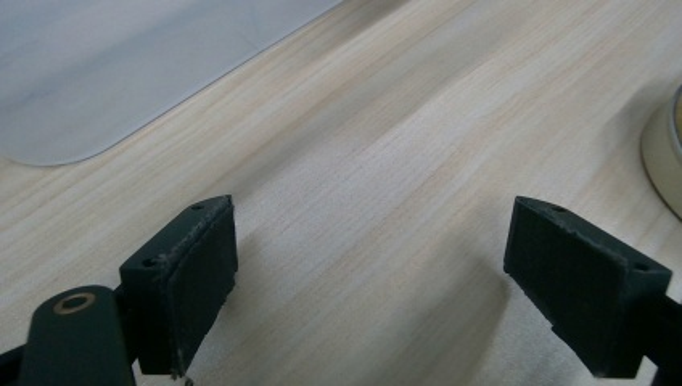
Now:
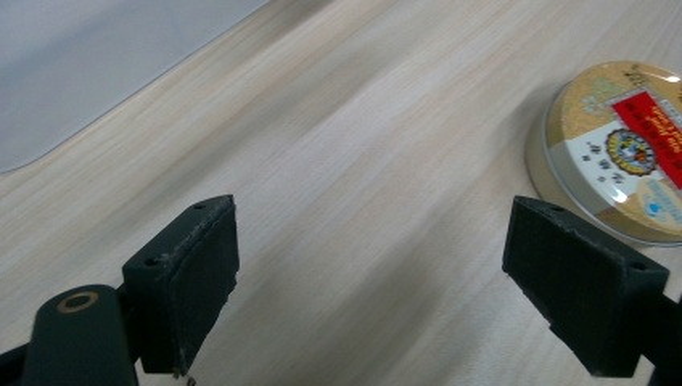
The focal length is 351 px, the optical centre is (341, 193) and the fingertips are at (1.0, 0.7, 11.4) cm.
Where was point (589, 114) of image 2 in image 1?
out of view
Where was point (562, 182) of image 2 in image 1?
out of view
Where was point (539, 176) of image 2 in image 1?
[664, 181]
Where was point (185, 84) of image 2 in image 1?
[258, 79]
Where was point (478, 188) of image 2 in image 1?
[589, 195]
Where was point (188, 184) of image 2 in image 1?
[261, 180]
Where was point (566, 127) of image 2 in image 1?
out of view
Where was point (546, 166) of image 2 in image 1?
[678, 168]
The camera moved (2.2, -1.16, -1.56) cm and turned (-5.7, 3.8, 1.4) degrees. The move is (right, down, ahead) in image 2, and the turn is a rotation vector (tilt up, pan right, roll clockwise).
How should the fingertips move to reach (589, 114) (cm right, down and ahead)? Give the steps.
Same point in image 1: out of view, so can't triangulate
Depth ≈ 12.5 cm
Right of the camera ≈ 9.0 cm
Down from the camera ≈ -2.8 cm
Offset = (right, down, depth) − fingertips = (9.0, -2.8, 12.5) − (1.0, 0.7, 11.4) = (8.0, -3.5, 1.1) cm
Is that point where the fingertips would close? no
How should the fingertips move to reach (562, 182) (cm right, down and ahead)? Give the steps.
Same point in image 1: out of view, so can't triangulate
Depth ≈ 12.3 cm
Right of the camera = (x − centre x) × depth / focal length = (562 − 341) × 12.3 / 351 = 7.7 cm
Down from the camera = (y − centre y) × depth / focal length = (182 − 193) × 12.3 / 351 = -0.4 cm
Offset = (right, down, depth) − fingertips = (7.7, -0.4, 12.3) − (1.0, 0.7, 11.4) = (6.7, -1.1, 0.9) cm
Is that point where the fingertips would close? no
